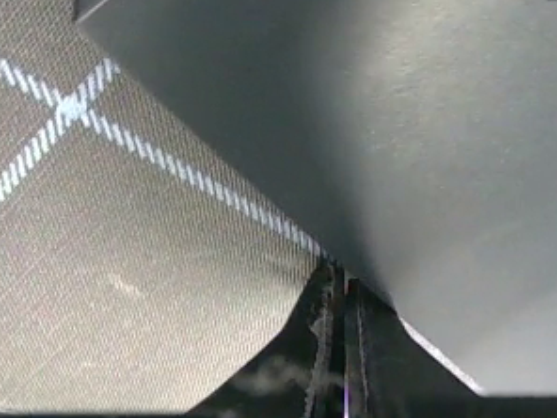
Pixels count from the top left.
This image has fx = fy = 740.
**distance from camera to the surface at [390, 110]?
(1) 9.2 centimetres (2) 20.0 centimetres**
(1) 9.2 centimetres

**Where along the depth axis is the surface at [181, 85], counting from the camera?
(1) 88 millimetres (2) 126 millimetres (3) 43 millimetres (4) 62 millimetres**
(1) 88 millimetres

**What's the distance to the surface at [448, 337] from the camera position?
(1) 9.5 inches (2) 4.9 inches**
(2) 4.9 inches

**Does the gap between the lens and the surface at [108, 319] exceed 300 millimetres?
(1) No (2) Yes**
(1) No

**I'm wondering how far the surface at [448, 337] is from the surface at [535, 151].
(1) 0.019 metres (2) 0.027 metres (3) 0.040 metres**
(3) 0.040 metres

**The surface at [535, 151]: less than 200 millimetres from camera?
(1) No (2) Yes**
(2) Yes

